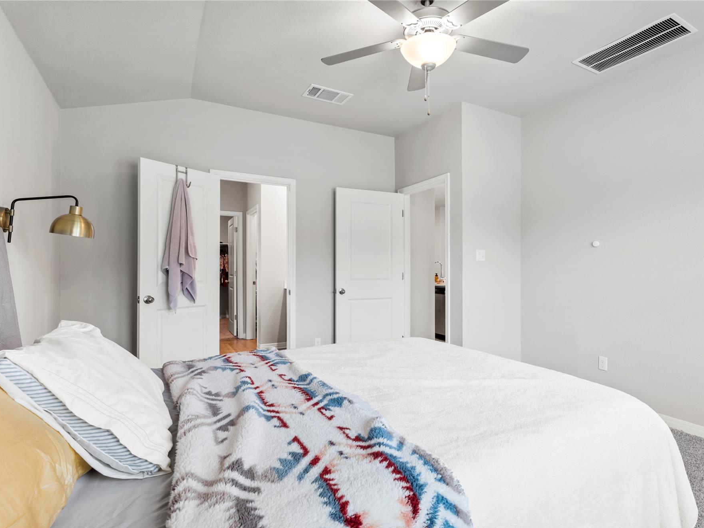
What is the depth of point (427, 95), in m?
2.115
